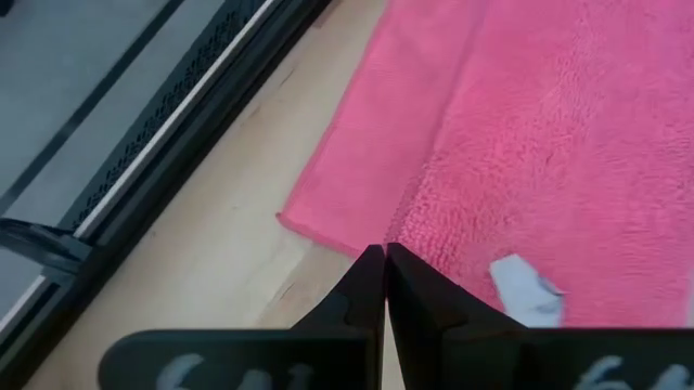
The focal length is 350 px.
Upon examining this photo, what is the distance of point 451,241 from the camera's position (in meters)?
0.174

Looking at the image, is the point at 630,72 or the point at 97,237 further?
the point at 97,237

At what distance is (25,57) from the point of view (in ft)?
5.413

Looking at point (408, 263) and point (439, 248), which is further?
point (439, 248)

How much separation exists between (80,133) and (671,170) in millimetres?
1820

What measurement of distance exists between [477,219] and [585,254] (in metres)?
0.049

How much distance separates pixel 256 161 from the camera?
21.5 centimetres

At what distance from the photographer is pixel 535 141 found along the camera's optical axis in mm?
181

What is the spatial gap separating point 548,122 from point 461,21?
0.268ft

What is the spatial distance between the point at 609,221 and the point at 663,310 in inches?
1.64

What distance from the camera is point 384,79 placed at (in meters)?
0.211

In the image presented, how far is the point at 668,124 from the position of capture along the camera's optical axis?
6.65 inches

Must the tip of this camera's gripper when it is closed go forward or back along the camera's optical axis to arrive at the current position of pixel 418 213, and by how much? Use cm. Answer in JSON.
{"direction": "forward", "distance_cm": 7.3}

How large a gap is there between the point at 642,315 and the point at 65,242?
0.296 m

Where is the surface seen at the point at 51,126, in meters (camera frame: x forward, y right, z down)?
(1.492, -1.284, -0.312)

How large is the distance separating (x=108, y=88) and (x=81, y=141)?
0.250m

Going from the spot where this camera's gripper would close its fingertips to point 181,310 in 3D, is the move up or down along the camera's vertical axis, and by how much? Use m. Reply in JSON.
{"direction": "down", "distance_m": 0.045}

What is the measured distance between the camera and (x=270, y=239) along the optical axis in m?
0.198

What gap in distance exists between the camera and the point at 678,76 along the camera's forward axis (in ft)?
0.571

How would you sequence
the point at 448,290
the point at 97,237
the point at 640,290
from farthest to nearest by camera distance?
the point at 97,237, the point at 640,290, the point at 448,290

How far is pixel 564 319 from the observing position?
15.4cm

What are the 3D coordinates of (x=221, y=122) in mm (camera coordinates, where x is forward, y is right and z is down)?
(222, -82, -48)

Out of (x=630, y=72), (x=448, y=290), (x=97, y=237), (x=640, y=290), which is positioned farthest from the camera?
(x=97, y=237)

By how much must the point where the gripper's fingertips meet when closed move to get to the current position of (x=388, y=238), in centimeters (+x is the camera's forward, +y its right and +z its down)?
(7.3, 1.0, 0.2)

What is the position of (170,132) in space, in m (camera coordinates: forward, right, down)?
(0.216, -0.111, -0.041)

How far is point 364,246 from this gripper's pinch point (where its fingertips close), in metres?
0.076

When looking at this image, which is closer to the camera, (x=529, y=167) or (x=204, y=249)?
(x=529, y=167)
